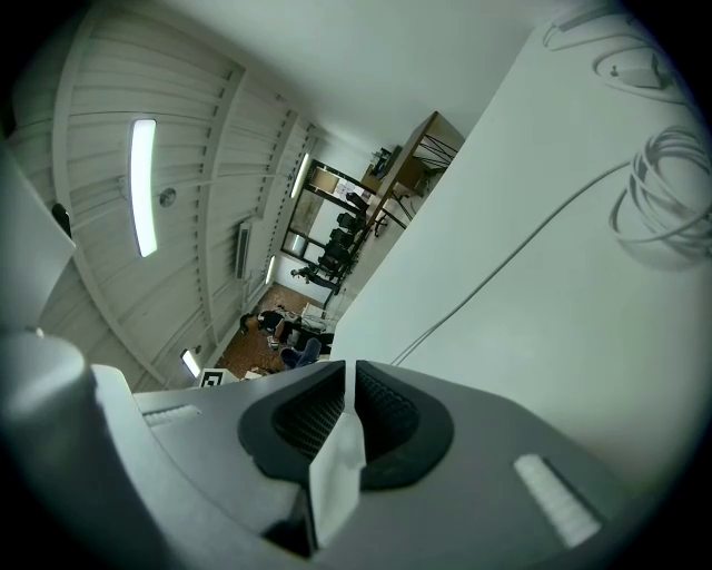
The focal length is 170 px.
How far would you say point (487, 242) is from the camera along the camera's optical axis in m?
0.15

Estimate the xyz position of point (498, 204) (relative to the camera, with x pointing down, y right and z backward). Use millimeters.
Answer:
(-89, 169, -151)

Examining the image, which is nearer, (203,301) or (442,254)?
(442,254)

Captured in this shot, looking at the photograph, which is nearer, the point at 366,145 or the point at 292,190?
the point at 366,145

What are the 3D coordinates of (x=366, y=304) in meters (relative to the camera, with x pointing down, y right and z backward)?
(0.064, 0.035, -0.451)

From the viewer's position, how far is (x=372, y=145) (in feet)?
8.85

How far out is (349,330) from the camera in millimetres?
486

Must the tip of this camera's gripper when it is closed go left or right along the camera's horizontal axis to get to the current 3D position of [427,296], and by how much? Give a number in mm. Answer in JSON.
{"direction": "right", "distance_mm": 109}

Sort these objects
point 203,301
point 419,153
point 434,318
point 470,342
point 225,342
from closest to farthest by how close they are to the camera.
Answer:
point 470,342 → point 434,318 → point 419,153 → point 203,301 → point 225,342

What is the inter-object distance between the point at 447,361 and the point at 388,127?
7.729 ft

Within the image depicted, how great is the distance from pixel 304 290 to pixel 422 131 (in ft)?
14.66

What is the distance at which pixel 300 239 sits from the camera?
4.28m

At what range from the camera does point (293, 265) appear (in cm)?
445.6

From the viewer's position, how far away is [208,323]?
3.14 m

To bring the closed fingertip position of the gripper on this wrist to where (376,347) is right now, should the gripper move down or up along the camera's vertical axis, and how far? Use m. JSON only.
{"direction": "down", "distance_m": 0.067}

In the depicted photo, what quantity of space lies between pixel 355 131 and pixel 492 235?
10.971 ft

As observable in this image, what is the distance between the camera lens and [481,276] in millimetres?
148

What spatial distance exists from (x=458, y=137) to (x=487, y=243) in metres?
1.48

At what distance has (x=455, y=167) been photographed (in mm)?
284

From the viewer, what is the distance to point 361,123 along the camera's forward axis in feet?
5.98

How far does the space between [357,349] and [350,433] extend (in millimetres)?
175

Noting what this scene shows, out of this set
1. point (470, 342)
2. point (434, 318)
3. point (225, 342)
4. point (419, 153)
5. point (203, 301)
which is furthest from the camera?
point (225, 342)

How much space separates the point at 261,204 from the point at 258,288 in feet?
7.65

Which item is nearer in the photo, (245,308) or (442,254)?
(442,254)

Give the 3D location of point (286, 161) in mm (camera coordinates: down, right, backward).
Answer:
(-2900, -1631, -3476)

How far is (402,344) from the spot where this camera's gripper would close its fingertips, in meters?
0.14

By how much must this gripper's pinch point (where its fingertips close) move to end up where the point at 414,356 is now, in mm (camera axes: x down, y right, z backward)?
(39, 81, -82)
